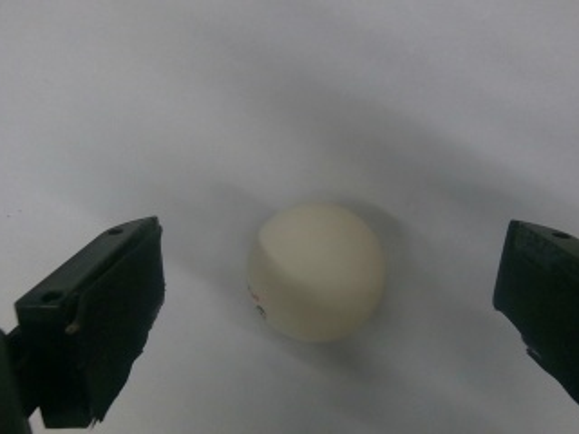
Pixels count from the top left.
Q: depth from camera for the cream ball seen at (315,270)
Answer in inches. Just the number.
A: 4
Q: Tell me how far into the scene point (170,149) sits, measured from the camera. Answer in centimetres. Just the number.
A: 14
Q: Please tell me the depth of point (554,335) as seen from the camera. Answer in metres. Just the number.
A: 0.08
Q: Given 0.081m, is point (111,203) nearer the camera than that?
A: no
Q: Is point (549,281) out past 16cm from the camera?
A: no
